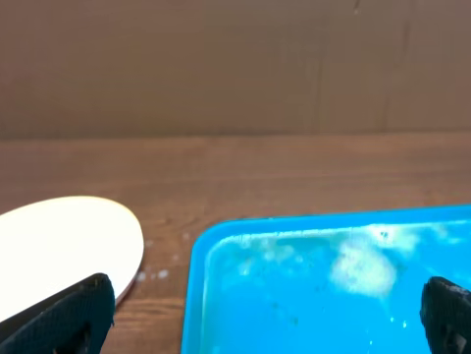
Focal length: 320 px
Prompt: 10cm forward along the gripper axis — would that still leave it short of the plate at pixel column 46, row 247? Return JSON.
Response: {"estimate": true}

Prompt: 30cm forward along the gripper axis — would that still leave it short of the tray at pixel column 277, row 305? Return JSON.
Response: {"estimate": false}

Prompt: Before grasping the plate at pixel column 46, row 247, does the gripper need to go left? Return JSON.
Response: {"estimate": true}

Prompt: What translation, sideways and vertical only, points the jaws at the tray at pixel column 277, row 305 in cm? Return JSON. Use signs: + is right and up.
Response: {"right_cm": 0.8, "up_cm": -16.2}

